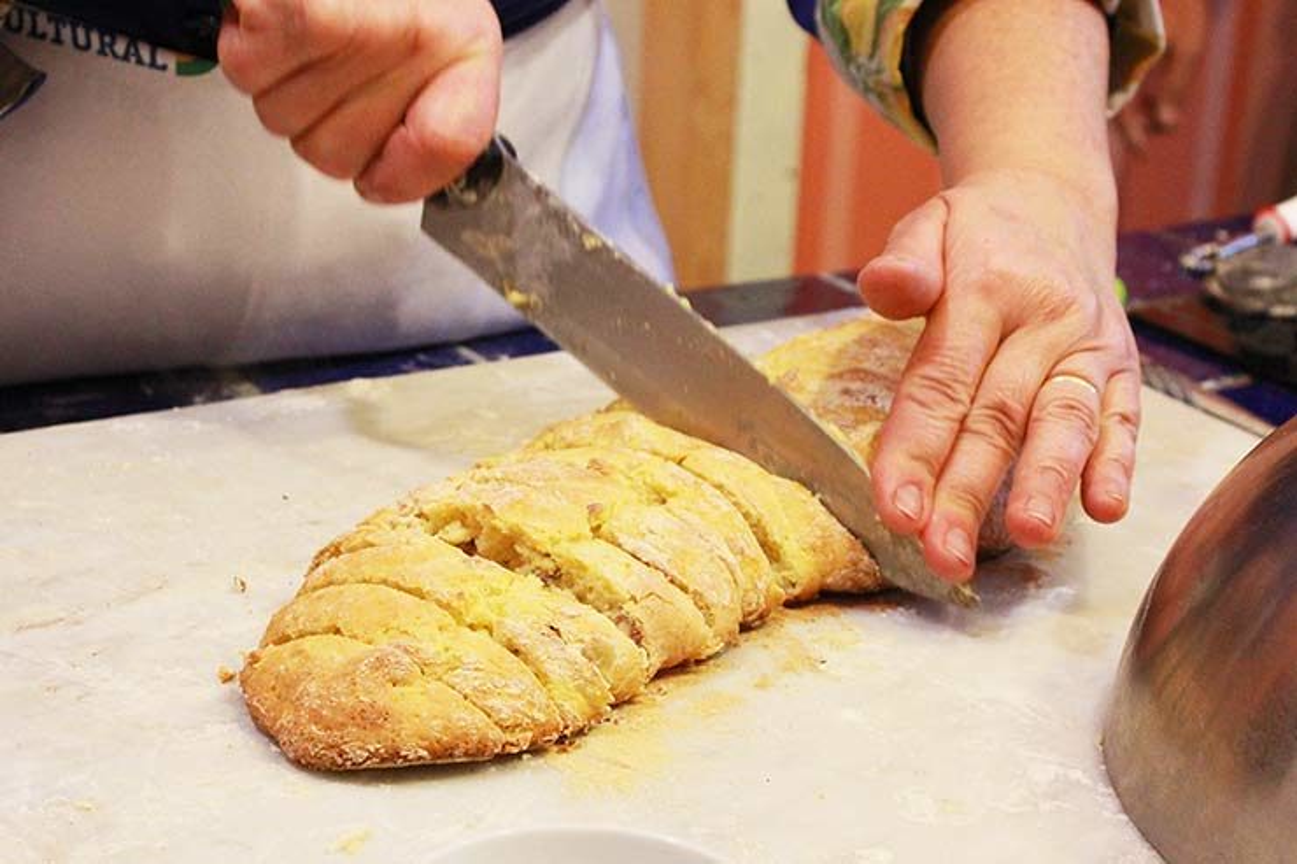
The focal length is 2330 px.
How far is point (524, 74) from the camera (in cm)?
84.6
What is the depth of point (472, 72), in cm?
66.6
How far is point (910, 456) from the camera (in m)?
0.659
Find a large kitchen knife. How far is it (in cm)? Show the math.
Position in the image: (654, 344)
Edges: (449, 186), (975, 601)
Size in the image = √((975 − 449)² + (601 − 186)²) = 670 px
Real size ≈ 20.0 cm
Distance from the camera = focal length × real size ÷ size in the image = 2330 × 20.0 ÷ 670 = 69.6 cm
